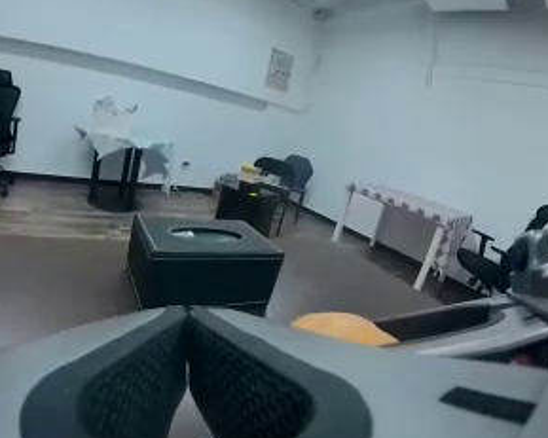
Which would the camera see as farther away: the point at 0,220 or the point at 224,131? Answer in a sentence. The point at 224,131 is the farther one.
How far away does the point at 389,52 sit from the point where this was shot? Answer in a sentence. I'd say 3.73m.
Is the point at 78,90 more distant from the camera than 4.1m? no
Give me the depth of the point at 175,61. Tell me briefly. Roughly 3.08m.
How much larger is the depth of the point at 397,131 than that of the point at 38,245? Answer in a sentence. It's 3.39m deeper.
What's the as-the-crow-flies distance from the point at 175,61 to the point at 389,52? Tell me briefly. approx 3.01m
